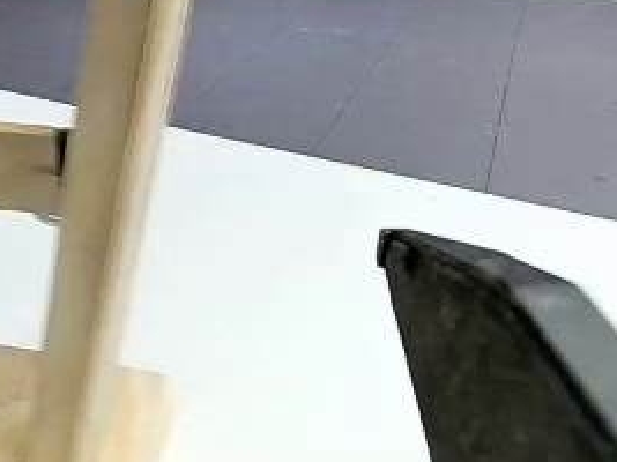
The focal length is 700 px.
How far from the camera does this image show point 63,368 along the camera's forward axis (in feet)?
0.668

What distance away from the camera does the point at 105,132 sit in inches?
6.56

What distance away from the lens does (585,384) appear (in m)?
0.067

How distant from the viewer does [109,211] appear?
178 mm

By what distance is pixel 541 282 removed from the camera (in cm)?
7.9

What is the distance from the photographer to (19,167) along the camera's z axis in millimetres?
180

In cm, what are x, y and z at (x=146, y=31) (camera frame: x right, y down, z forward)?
(-3.7, -4.6, 15.4)

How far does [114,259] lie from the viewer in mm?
186

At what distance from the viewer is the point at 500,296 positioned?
0.077 metres

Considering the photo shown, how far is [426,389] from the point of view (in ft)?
0.306
